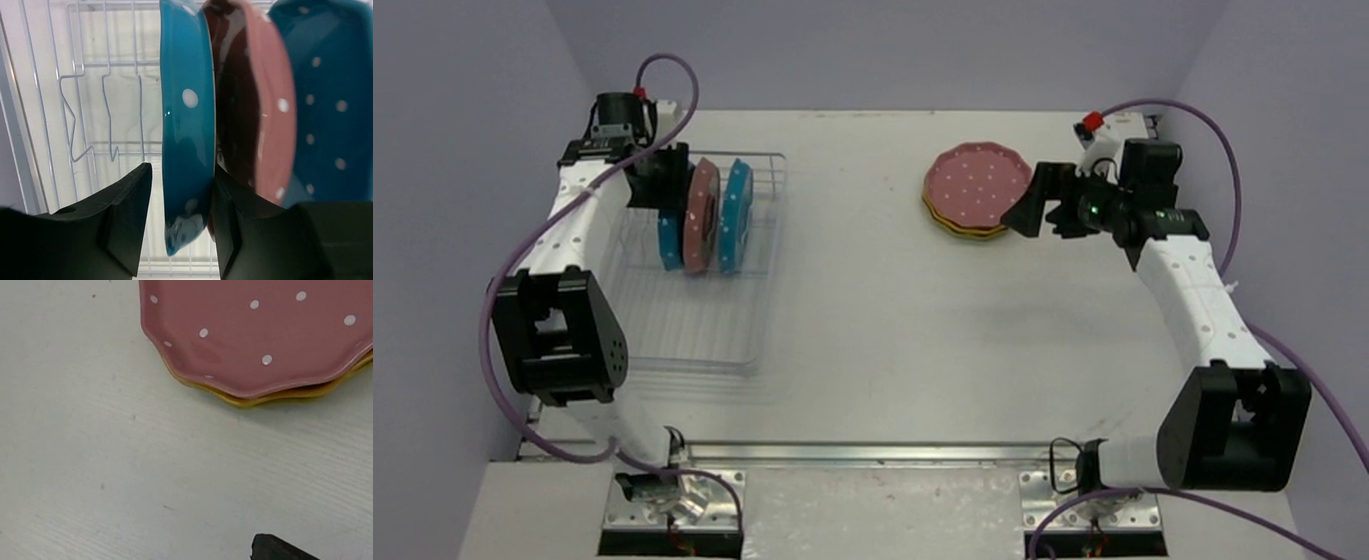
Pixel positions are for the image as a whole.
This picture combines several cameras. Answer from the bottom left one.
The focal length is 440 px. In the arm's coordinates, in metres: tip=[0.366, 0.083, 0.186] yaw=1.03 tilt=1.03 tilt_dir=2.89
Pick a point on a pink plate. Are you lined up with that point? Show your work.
Pink plate: at (298, 294)
Where the gripper would land, going straight down: (235, 537)
Gap right in the picture ≈ 0.057 m
Gap up in the picture ≈ 0.148 m
Picture right, in the arm's axes = (cos(yaw), sin(yaw)) = (cos(1.03), sin(1.03)) = (0.515, 0.857)
Picture up, in the arm's axes = (-sin(yaw), cos(yaw)) = (-0.857, 0.515)
Move = gap right * picture right + gap up * picture up = 0.057 * (0.515, 0.857) + 0.148 * (-0.857, 0.515) = (-0.097, 0.125) m
Goal = tip + move = (0.366, 0.083) + (-0.097, 0.125) = (0.269, 0.208) m
Length of the move = sqrt((-0.097)^2 + 0.125^2) = 0.158 m
Lined up (within 0.02 m)? 0.158 >= 0.02, so no
